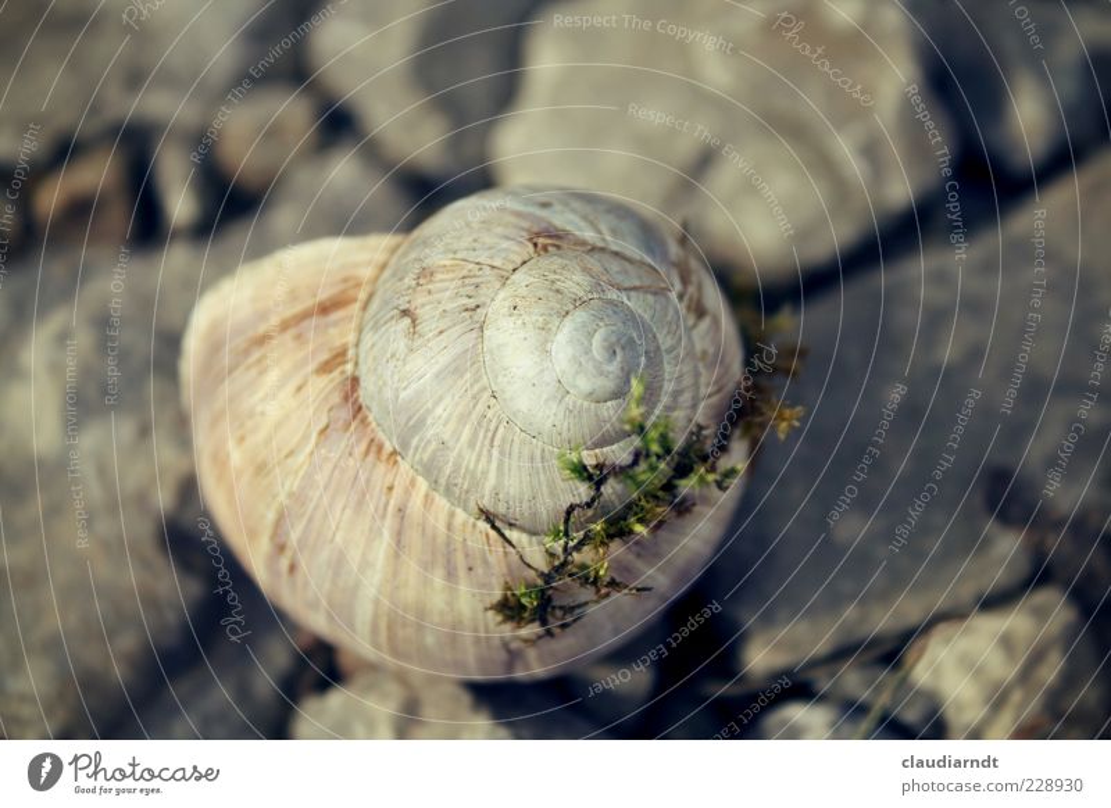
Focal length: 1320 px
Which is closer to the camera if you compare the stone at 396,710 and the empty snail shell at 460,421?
The empty snail shell
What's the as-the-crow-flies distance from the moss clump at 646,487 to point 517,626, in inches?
Around 0.6in
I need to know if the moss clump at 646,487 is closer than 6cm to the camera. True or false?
False
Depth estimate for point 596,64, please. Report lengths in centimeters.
Around 11.6cm
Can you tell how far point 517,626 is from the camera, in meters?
Around 0.095m
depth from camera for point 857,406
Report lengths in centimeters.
Around 11.3cm
